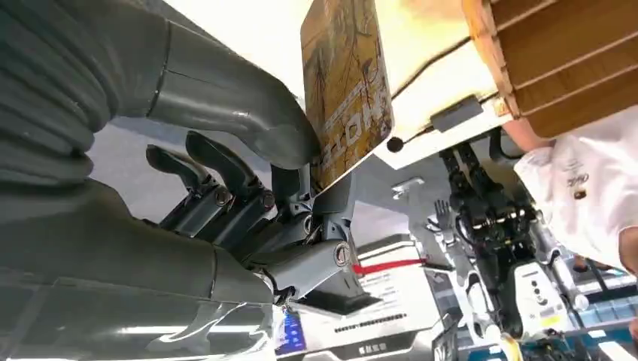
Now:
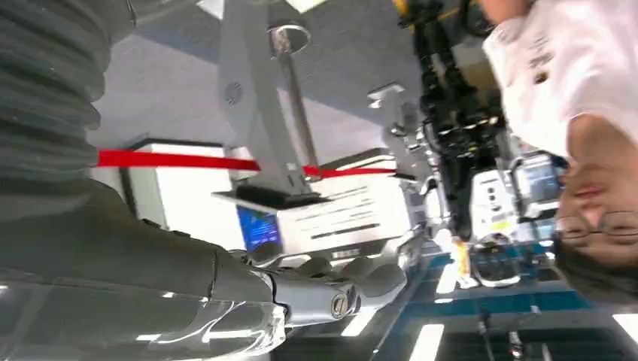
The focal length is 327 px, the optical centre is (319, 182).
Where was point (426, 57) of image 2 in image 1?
[451, 159]
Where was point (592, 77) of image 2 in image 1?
[630, 196]
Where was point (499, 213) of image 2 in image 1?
[547, 307]
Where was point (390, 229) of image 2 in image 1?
[418, 319]
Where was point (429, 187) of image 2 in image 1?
[472, 282]
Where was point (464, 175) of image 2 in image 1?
[504, 269]
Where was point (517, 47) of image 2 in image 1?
[552, 169]
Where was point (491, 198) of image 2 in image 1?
[536, 291]
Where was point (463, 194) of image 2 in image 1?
[505, 288]
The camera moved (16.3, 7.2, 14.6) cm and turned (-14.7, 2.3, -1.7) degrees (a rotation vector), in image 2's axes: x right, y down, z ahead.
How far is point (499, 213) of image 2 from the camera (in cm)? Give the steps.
Match in image 1: (547, 307)
Lens distortion: small
Without the rotation = (547, 307) rotated by (14.7, -2.3, 1.7) degrees = (513, 222)
Shift in x = 513 - 499 = 14 px
Pixels from centre = 513 - 319 = 194 px
Depth = (focal length × move right - pixels from centre × move ahead) / shift = (327 × 16.3 - 194 × 14.6) / 14 = (5330.1 - 2832.4) / 14 = 2497.7 / 14 = 178.4 cm
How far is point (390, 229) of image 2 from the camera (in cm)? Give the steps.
Match in image 1: (418, 319)
Lens distortion: small
Without the rotation = (418, 319) rotated by (14.7, -2.3, 1.7) degrees = (395, 230)
Shift in x = 395 - 390 = 5 px, too small to triangulate
Depth ≈ 745.9 cm
